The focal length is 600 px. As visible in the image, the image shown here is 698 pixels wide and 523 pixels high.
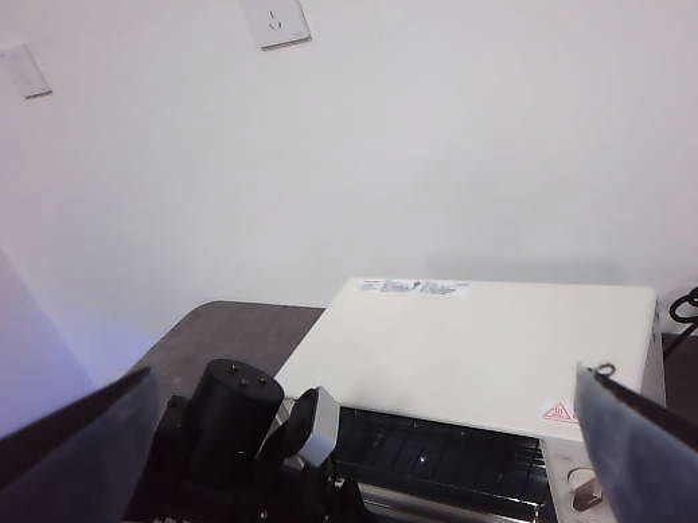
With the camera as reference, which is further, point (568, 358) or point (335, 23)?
point (335, 23)

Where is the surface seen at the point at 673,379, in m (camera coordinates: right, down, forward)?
(0.404, 0.148, 0.741)

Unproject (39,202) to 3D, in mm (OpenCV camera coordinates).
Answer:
(-656, -126, 1327)

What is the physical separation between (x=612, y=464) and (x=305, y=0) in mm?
777

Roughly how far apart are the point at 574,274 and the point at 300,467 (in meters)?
0.54

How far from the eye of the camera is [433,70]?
75.9 cm

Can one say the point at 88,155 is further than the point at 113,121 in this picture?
Yes

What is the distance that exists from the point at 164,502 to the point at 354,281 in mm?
403

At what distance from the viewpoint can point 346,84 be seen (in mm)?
829

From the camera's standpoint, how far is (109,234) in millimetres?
1288

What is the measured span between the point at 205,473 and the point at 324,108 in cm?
58.4

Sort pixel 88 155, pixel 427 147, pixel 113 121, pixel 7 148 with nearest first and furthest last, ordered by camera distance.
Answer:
1. pixel 427 147
2. pixel 113 121
3. pixel 88 155
4. pixel 7 148

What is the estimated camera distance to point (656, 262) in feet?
2.50

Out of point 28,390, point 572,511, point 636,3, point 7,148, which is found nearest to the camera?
point 572,511

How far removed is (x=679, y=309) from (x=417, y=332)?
1.163 ft

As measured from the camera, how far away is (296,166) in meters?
0.95

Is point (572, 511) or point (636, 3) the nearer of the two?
point (572, 511)

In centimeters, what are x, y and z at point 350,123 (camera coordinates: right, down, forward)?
(0.2, -19.7, 86.1)

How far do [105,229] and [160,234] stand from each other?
0.15 meters

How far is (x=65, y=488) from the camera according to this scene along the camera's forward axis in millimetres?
95

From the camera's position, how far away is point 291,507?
16.68 inches

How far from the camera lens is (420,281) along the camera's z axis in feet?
2.38

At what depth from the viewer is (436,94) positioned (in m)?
0.78
